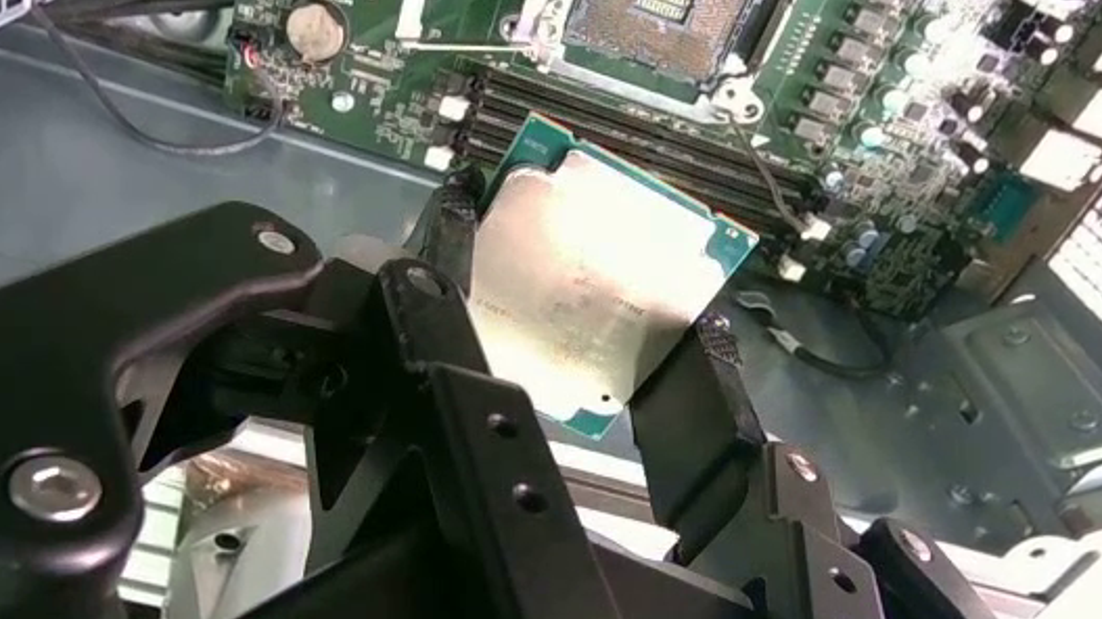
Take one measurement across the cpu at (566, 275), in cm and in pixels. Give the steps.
Actual span ≈ 4.2 cm
Edges: (481, 224), (676, 342)
Span in the image = √((676 − 481)² + (342 − 224)²) = 228 px
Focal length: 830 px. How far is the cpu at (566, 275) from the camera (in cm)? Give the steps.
Distance from the camera = focal length × actual span ÷ span in the image = 830 × 4.2 ÷ 228 = 15.3 cm
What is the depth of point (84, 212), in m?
0.238
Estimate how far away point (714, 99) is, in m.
0.302
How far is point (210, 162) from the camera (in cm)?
28.6
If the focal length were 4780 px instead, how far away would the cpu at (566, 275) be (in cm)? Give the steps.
Distance from the camera = focal length × actual span ÷ span in the image = 4780 × 4.2 ÷ 228 = 88.1 cm
